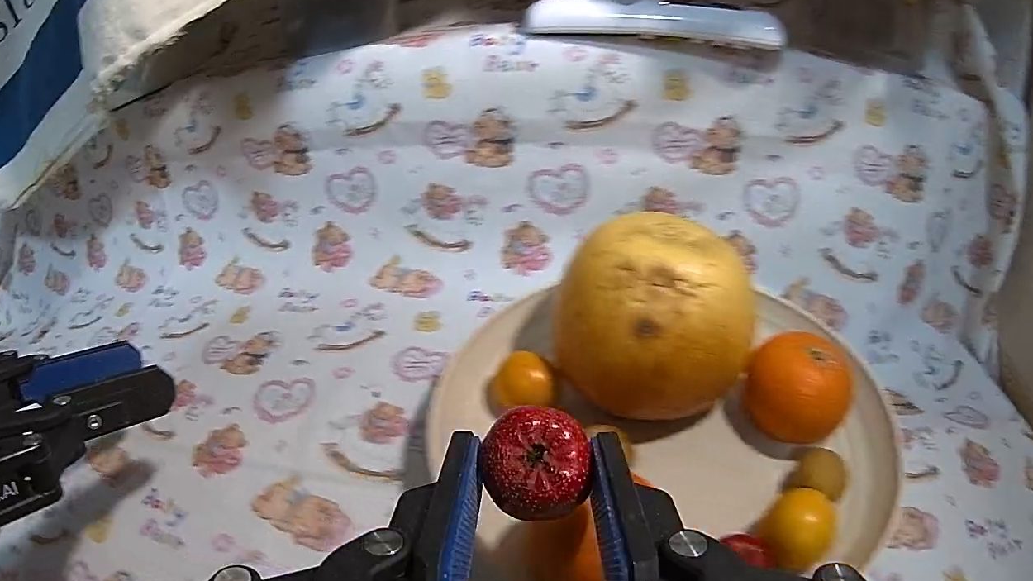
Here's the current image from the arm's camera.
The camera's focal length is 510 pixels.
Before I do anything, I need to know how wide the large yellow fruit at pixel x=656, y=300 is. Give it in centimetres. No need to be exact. 8 centimetres, roughly.
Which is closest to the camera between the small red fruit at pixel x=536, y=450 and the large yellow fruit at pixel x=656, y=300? Should be the small red fruit.
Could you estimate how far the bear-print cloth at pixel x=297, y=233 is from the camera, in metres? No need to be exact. It's roughly 0.32 metres from the lens.
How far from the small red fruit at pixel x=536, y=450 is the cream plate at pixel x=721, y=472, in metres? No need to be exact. Around 0.11 metres.
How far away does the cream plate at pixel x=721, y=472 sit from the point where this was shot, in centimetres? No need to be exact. It's 19 centimetres away.
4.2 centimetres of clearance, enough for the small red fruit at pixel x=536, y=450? Yes.
